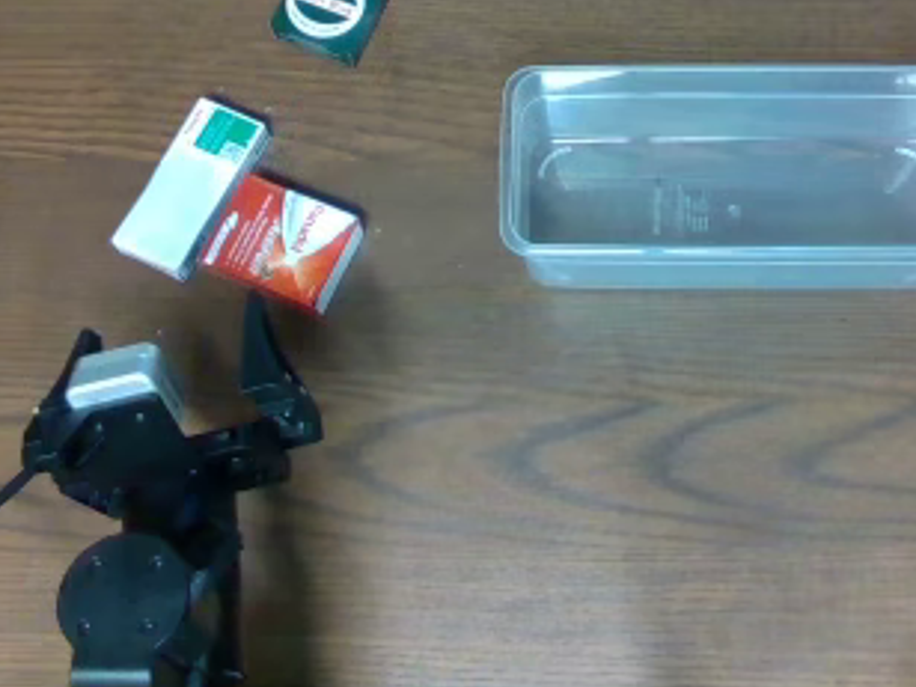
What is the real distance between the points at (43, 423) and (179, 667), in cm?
16.1
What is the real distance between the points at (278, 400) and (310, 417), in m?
0.028
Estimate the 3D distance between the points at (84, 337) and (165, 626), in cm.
21.8
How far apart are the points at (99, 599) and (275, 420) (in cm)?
14.9
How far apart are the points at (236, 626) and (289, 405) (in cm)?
11.3
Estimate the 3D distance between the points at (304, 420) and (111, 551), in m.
0.145
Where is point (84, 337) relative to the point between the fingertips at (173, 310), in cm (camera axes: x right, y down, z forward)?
-4.5, 1.4, -1.3
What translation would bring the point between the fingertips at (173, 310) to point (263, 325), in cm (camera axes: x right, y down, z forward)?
5.7, 0.7, -2.8
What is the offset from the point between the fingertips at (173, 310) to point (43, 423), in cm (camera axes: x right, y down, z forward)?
-5.0, 5.5, -5.8
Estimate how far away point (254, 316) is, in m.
0.733
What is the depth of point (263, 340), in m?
0.719
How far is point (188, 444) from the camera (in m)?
0.693
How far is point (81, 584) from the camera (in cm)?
59.1
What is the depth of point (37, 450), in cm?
69.9
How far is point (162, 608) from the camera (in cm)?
58.6
